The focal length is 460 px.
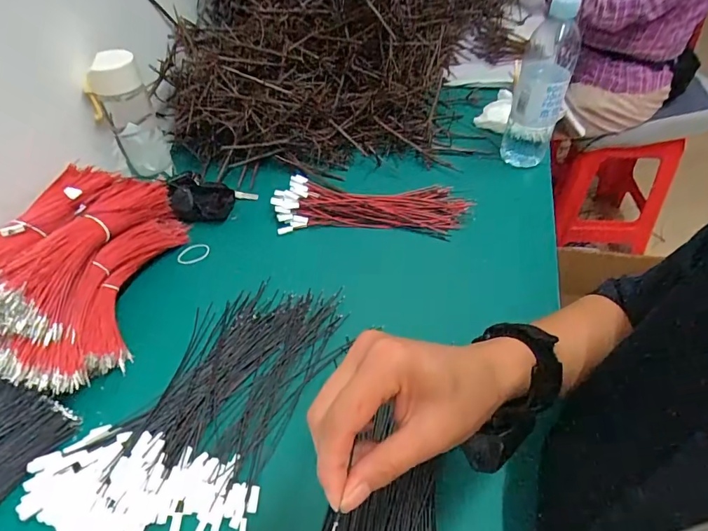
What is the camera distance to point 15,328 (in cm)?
41.5

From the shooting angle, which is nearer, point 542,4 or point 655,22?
point 655,22

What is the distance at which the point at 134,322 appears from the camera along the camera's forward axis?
1.642 ft

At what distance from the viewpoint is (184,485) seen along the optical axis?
372 mm

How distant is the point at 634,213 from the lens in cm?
192.5

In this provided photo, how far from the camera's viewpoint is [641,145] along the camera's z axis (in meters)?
1.342

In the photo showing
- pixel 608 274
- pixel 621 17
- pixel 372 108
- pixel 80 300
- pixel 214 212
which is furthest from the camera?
pixel 608 274

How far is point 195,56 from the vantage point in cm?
63.0

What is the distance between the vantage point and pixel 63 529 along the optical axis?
35.0 centimetres

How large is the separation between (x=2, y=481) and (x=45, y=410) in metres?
0.060

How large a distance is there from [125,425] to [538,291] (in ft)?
1.792

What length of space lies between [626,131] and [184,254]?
126.7 cm

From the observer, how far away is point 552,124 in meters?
0.650

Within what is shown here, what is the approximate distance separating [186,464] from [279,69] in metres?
0.531

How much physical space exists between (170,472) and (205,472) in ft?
0.095

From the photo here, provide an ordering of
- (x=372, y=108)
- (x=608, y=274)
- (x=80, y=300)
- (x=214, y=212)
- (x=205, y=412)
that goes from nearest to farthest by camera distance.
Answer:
1. (x=205, y=412)
2. (x=80, y=300)
3. (x=214, y=212)
4. (x=372, y=108)
5. (x=608, y=274)

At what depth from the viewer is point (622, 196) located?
6.240 ft

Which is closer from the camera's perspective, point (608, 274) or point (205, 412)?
point (205, 412)

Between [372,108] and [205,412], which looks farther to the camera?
[372,108]

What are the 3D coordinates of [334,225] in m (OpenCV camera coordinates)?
(-0.027, -0.053, 0.606)

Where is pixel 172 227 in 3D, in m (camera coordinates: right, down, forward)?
(-0.233, -0.049, 0.585)

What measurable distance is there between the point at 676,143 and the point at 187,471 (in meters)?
1.546

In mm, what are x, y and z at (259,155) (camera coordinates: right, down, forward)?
(-139, -163, 672)
